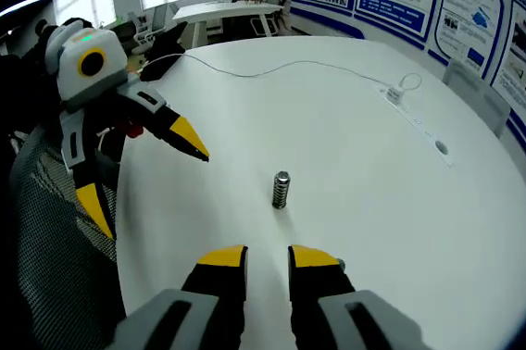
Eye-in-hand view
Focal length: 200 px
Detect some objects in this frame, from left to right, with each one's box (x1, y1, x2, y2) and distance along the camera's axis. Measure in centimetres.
1. grey chair: [129, 4, 169, 55], 188.1 cm
2. white table: [173, 1, 282, 48], 146.4 cm
3. grey chair: [250, 17, 279, 37], 191.3 cm
4. silver metal spring: [272, 171, 290, 209], 18.6 cm

